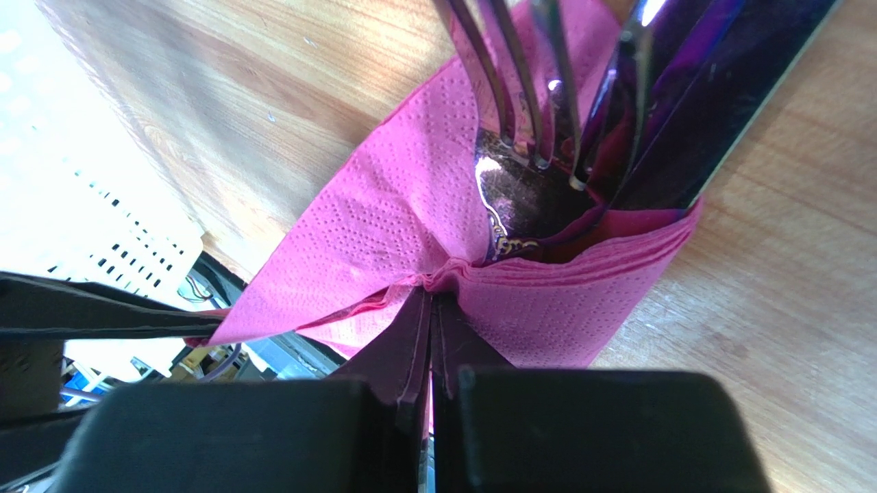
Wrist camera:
[request] Robot, how far are your fingertips from the embossed pink napkin at (x=397, y=221)?
[reply] The gap between the jaw tips and the embossed pink napkin at (x=397, y=221) is about 4.5 cm.
